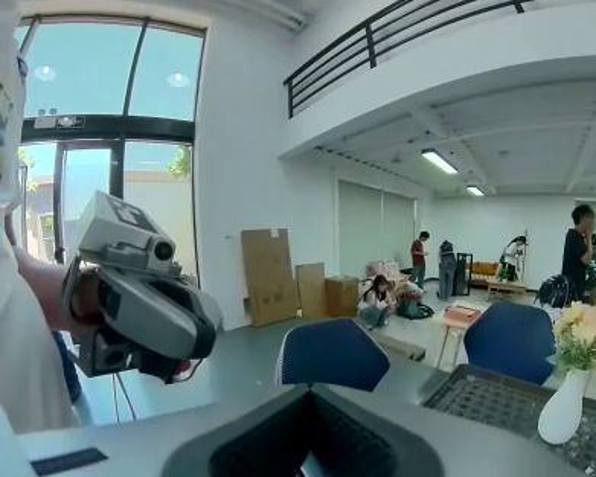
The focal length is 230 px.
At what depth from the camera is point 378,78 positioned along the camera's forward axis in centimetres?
196.8

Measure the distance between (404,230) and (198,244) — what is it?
196.57 inches

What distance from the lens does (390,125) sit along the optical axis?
113.75 inches

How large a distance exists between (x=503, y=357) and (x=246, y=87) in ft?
13.280

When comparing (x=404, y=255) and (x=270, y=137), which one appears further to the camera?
(x=404, y=255)

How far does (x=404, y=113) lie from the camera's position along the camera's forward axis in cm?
253.3

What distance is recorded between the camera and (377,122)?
2849 mm

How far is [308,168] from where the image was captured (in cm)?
382.1

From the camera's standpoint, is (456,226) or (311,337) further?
(456,226)

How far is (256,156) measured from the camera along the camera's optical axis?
10.784 ft

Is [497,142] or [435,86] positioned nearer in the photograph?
[435,86]

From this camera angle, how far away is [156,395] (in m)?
1.477

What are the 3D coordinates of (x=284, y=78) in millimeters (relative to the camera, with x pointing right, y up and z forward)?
(-253, 2629, 3501)

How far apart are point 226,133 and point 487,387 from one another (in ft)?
11.650

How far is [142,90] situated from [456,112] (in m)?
3.864

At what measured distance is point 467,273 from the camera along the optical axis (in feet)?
15.771

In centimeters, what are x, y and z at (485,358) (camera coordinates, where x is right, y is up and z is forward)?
(89.7, -54.6, 79.4)
